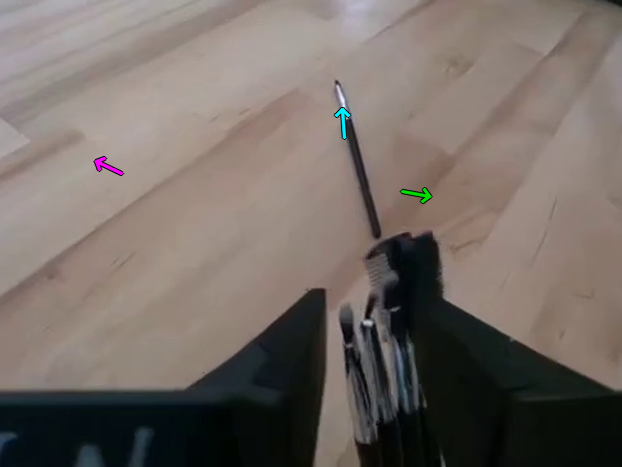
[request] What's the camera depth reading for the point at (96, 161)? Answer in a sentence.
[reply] That's 279 mm.
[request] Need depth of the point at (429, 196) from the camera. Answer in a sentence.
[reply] The depth is 278 mm.
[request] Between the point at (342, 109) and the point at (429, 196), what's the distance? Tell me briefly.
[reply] Straight line: 100 mm.
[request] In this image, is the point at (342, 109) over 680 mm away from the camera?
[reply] Nope.
